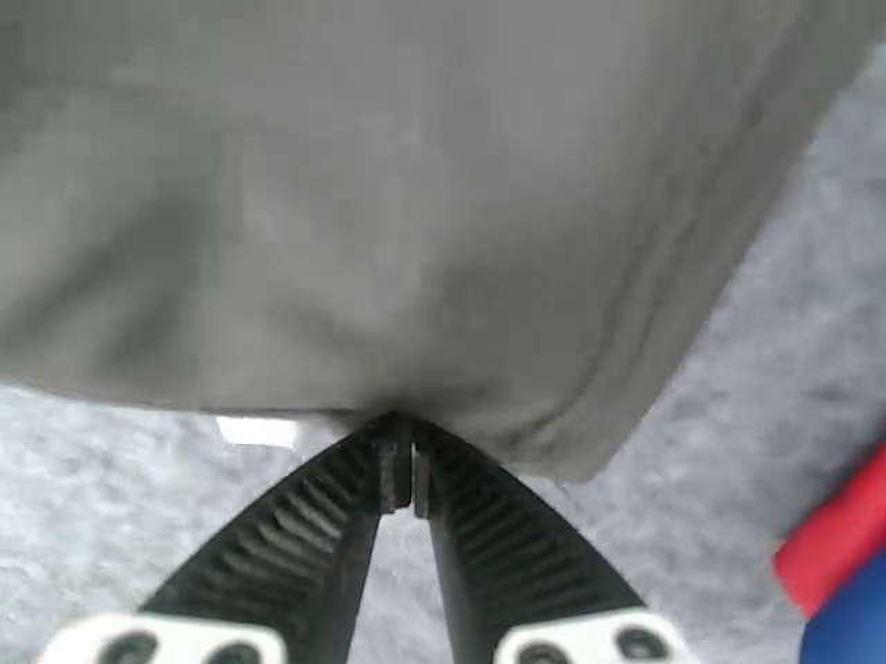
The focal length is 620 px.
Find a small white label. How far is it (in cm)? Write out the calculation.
Pixel: (256, 432)
Edge pixels: (218, 430), (299, 434)
Size in pixels = sqrt((299 - 218)^2 + (434 - 430)^2) = 81 px
Physical size ≈ 2.1 cm
Distance = focal length * physical size / size in pixels = 620 * 2.1 / 81 = 16.1 cm
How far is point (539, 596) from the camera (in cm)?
8.4
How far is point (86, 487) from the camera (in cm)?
16.8
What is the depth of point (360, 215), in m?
0.121
